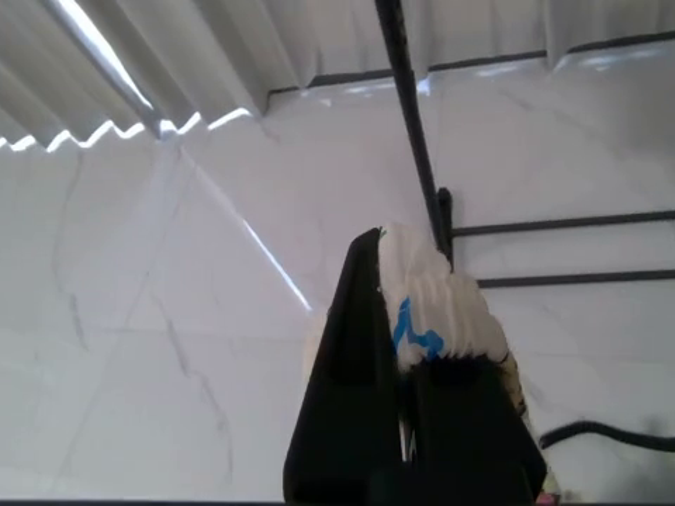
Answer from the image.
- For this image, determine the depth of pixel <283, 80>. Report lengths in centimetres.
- It's roughly 155.0 cm from the lens.
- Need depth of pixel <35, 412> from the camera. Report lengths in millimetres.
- The camera is 1155 mm from pixel <35, 412>.
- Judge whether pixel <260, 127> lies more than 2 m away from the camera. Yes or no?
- No.
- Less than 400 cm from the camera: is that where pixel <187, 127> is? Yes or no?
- Yes.
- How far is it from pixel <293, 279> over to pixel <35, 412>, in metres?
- My estimate is 0.737 m.
